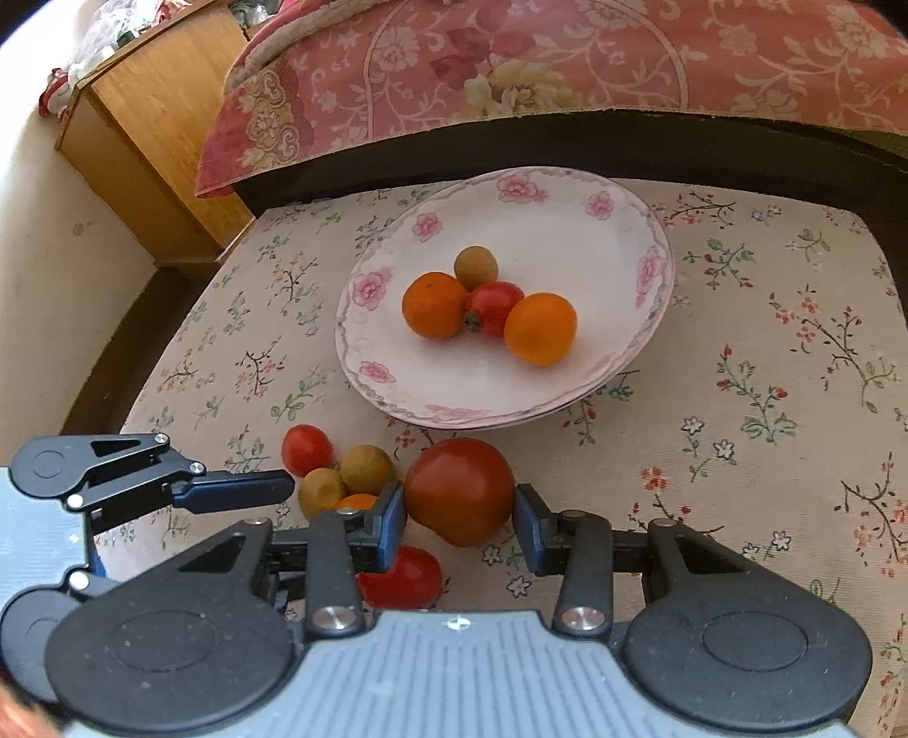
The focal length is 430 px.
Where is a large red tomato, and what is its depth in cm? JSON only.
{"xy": [458, 487], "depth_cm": 12.9}
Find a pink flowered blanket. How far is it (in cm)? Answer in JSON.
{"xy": [332, 75], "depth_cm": 27.7}
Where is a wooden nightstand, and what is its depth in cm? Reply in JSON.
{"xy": [175, 86], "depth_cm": 50.4}
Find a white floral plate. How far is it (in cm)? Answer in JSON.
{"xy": [572, 234], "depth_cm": 23.1}
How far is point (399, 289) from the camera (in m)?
0.26
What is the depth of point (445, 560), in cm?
17.7
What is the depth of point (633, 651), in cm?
4.8
